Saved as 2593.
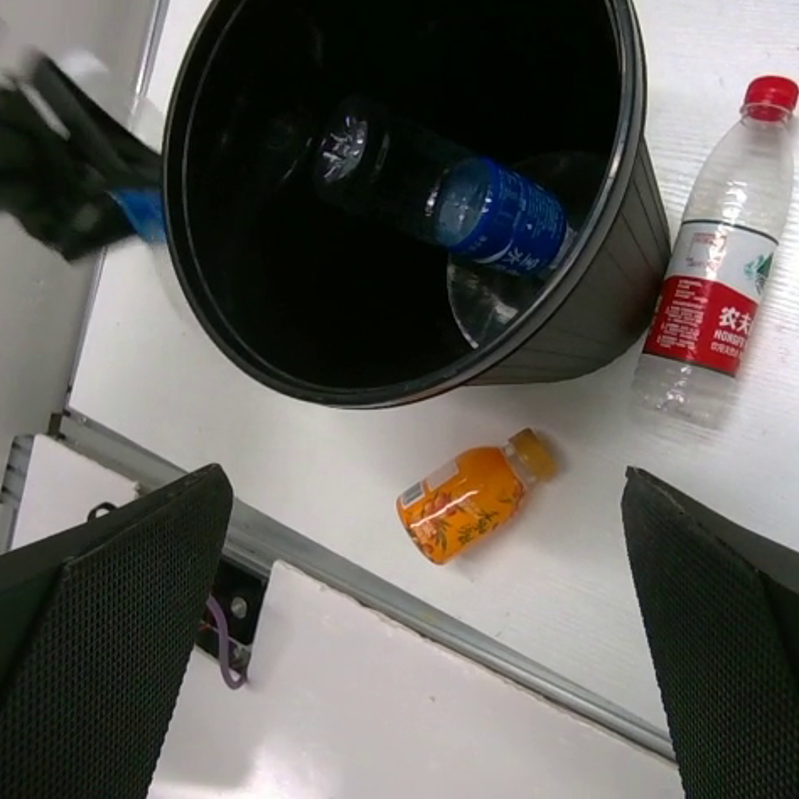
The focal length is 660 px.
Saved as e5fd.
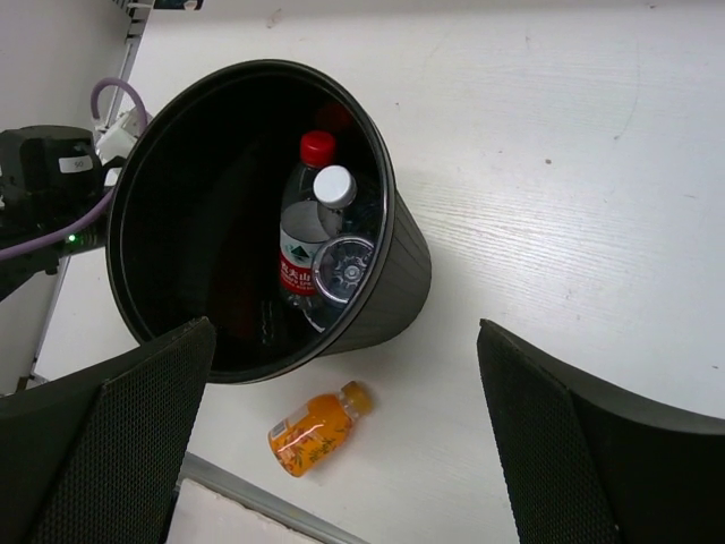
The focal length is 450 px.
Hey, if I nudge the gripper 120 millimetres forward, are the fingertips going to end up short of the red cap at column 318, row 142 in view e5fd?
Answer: Yes.
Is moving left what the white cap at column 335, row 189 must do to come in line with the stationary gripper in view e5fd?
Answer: No.
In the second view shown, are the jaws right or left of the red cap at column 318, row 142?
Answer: Right.
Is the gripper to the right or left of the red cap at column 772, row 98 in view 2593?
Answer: Left.
